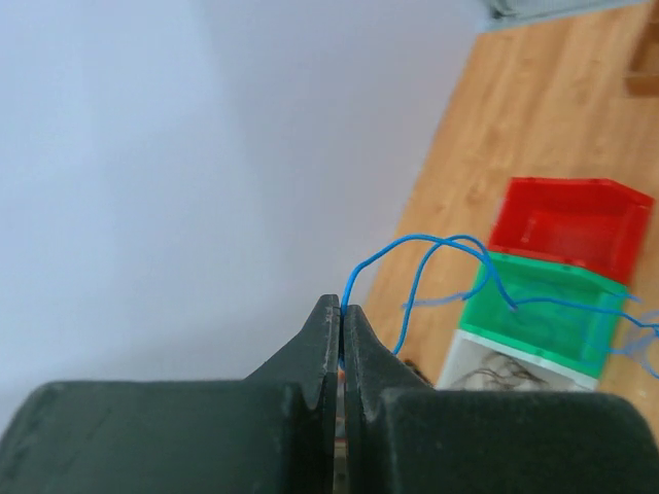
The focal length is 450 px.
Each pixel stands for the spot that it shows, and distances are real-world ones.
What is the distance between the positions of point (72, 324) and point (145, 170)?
22.7 centimetres

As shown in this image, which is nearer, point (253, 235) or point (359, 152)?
point (253, 235)

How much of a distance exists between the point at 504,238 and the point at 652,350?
0.235m

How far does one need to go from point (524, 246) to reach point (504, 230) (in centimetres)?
5.8

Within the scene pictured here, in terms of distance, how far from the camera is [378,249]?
0.894 metres

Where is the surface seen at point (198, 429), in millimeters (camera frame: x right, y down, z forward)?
(-9, 13, 32)

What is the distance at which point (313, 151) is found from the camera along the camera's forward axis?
75.8 cm

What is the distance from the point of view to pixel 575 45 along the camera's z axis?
0.749 m

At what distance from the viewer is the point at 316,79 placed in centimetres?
73.5

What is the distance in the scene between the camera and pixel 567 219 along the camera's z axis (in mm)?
651

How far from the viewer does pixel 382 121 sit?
0.833 meters

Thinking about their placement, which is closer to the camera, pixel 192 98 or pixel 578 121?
pixel 192 98

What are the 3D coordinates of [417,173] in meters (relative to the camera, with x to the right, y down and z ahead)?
(0.182, -0.151, 0.911)

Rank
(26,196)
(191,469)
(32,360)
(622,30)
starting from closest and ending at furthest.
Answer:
(191,469) < (26,196) < (32,360) < (622,30)

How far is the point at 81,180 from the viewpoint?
569 millimetres

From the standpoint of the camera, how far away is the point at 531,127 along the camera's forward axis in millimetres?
756

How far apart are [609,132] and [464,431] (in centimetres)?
76.9
